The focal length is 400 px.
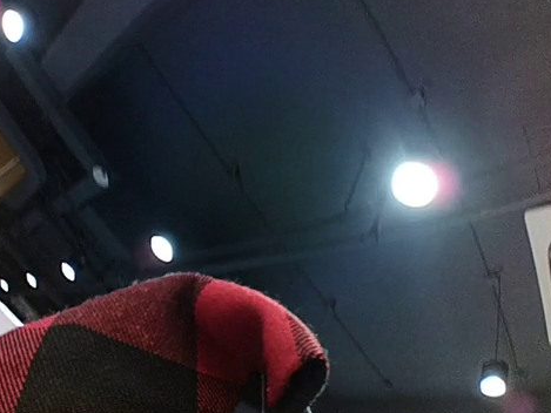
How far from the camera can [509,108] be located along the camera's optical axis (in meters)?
1.80

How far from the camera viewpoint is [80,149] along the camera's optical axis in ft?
8.37

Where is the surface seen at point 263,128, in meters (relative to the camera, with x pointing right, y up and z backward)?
(-0.073, 0.488, -2.480)

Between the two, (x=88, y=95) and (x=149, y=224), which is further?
(x=149, y=224)

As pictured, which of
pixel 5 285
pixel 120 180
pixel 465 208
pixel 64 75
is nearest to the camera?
pixel 465 208

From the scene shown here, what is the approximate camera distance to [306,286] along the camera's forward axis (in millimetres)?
3246

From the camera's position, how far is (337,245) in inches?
77.87

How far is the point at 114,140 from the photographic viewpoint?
9.957 ft

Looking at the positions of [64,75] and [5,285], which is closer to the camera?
[64,75]

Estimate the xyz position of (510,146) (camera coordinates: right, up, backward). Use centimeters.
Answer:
(127.3, 30.9, -190.0)

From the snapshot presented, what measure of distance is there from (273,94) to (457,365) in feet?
9.24

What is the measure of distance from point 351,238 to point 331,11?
117.3 centimetres

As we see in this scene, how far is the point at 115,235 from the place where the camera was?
3147 mm

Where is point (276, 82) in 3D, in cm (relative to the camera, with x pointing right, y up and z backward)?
(0.8, 71.9, -225.9)

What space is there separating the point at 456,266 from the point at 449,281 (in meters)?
0.15

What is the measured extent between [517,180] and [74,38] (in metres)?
2.63

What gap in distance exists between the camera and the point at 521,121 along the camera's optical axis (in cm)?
179.9

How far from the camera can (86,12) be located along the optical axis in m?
2.03

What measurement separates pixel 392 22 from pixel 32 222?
12.110ft

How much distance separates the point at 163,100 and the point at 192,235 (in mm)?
1187

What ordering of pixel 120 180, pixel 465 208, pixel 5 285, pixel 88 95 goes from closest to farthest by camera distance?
1. pixel 465 208
2. pixel 88 95
3. pixel 120 180
4. pixel 5 285

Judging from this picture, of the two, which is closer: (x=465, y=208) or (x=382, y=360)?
(x=465, y=208)

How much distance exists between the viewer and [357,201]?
8.277 ft
